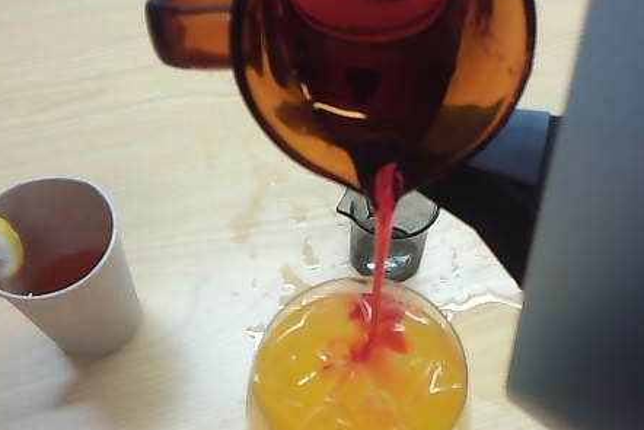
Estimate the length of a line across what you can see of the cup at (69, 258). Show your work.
Real size ≈ 7.0 cm
Opposite edges: (25, 314), (111, 206)
Size in the image = √((111 - 25)² + (314 - 206)²) = 138 px
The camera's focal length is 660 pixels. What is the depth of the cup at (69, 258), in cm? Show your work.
Distance = focal length × real size / size in the image = 660 × 7.0 / 138 = 33.5 cm
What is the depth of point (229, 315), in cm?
42.6
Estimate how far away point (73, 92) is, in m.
0.517
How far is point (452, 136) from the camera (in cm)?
14.6
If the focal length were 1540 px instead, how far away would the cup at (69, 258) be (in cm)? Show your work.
Distance = focal length × real size / size in the image = 1540 × 7.0 / 138 = 78.1 cm
